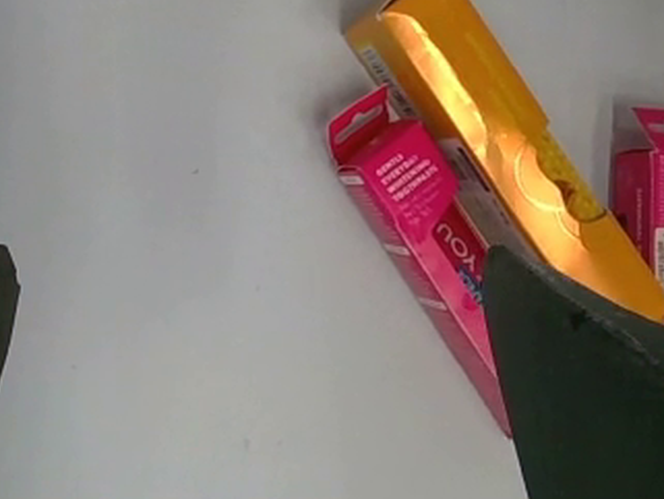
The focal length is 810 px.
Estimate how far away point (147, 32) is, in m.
0.358
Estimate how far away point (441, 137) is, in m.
0.355
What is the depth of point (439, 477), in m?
0.383
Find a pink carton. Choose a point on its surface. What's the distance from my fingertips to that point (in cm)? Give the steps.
Where the fingertips would meet: pixel (245, 268), depth ≈ 14.9 cm
Pink carton: pixel (394, 170), depth ≈ 34.6 cm
Forward = object depth - fingertip depth = 34.6 - 14.9 = 19.7 cm
Right of the fingertips ≈ 6.1 cm
Down from the fingertips ≈ -1.8 cm
Distance = √(forward² + right² + down²) = √(19.7² + 6.1² + (-1.8)²) = 20.7 cm
